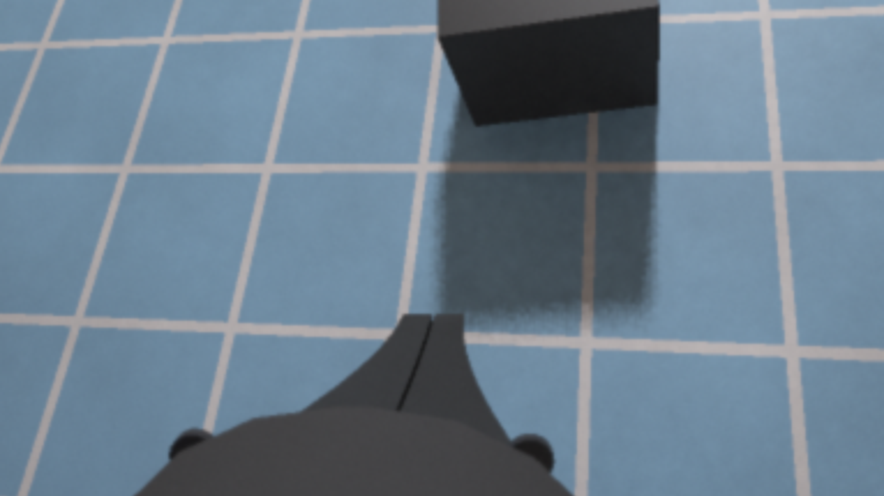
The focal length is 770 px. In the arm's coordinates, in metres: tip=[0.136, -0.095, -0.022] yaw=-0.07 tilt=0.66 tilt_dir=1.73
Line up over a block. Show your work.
Block: pixel (550, 10)
Where the gripper would land if lowered vertically: (496, 389)
Gap right in the picture ≈ 0.024 m
Gap up in the picture ≈ 0.096 m
Picture right, in the arm's axes = (cos(yaw), sin(yaw)) = (cos(-0.07), sin(-0.07)) = (0.998, -0.070)
Picture up, in the arm's axes = (-sin(yaw), cos(yaw)) = (0.070, 0.998)
Move = gap right · picture right + gap up · picture up = 0.024 · (0.998, -0.070) + 0.096 · (0.070, 0.998) = (0.031, 0.094) m
Goal = tip + move = (0.136, -0.095) + (0.031, 0.094) = (0.167, -0.001) m
Length of the move = √(0.031² + 0.094²) = 0.099 m
Lined up already (within 0.02 m)? 0.099 ≥ 0.02, so no
